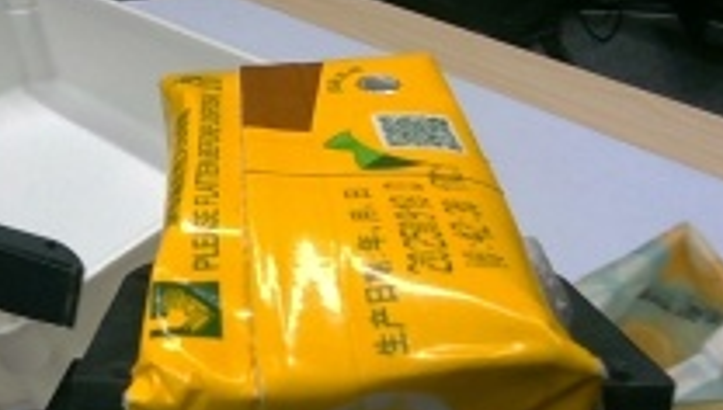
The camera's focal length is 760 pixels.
Q1. Can you tell how far the carton at pixel (356, 373) is from the camera, in cm? Round it. Format: JSON
A1. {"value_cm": 6}

Q2. Which has more distance from the camera: the surface at (1, 112) or the surface at (262, 99)? Format: JSON
A2. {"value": "surface at (1, 112)"}

Q3. How far is the surface at (352, 231) away from the carton at pixel (356, 373), in cm? Round it. Format: JSON
A3. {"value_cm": 2}

Q4. is the camera less than 10 cm away from the surface at (404, 238)
Format: JSON
A4. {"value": true}

Q5. Using depth, how far is the surface at (404, 238) from the surface at (509, 390), in cm? Round it. Format: JSON
A5. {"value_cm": 2}

Q6. Give the depth of the surface at (557, 300) relative to the camera. Answer in cm. Round it. Format: JSON
A6. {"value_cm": 8}

